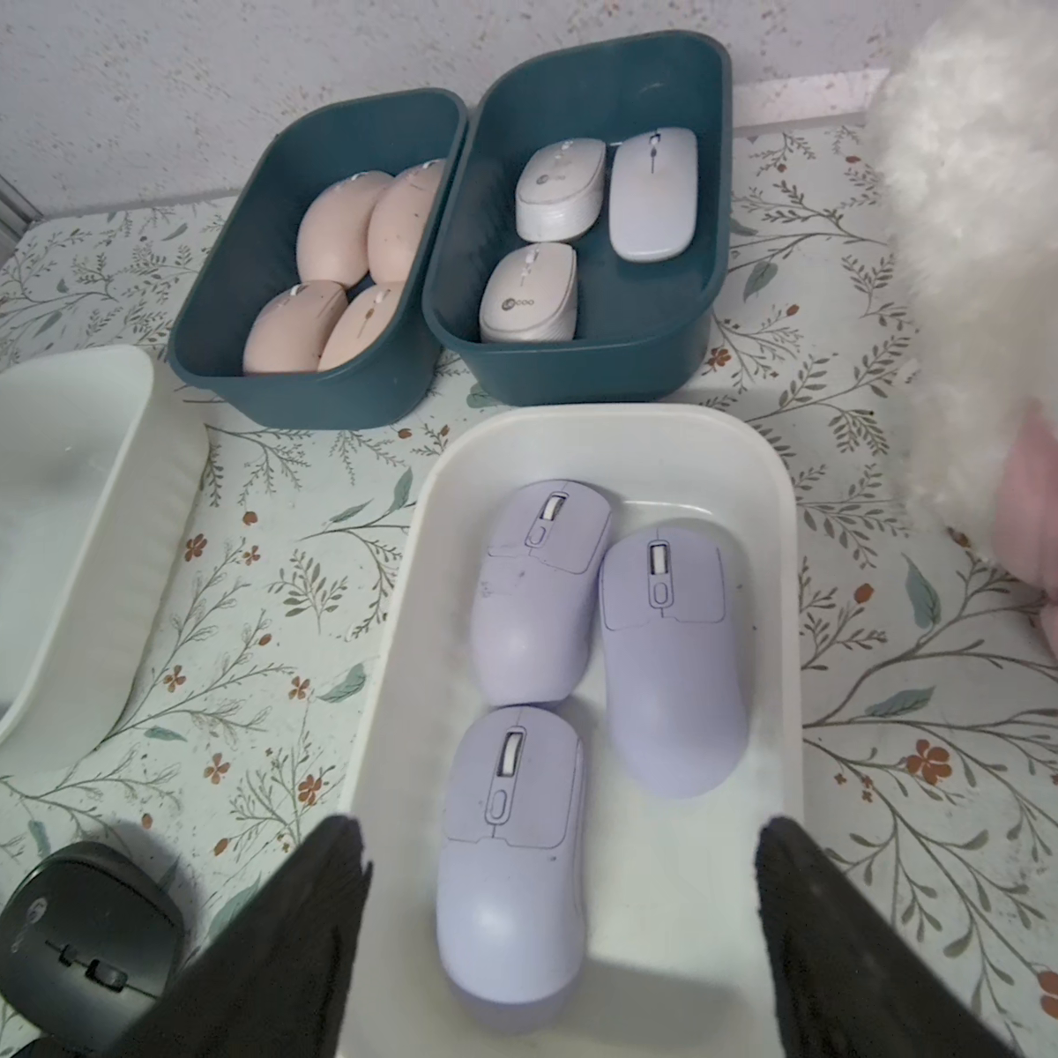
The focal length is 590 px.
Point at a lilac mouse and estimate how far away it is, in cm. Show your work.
Pixel: (510, 865)
Opposite edges: (438, 869), (582, 869)
Apparent size = 582 − 438 = 144 px
Real size ≈ 5.6 cm
Distance = focal length × real size ÷ apparent size = 590 × 5.6 ÷ 144 = 22.9 cm
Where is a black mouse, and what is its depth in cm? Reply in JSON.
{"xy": [86, 942], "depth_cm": 26.2}
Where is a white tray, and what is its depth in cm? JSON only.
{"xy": [674, 986], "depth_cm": 22.9}
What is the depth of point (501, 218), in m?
0.414
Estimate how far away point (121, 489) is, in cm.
33.5
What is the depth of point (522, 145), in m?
0.436
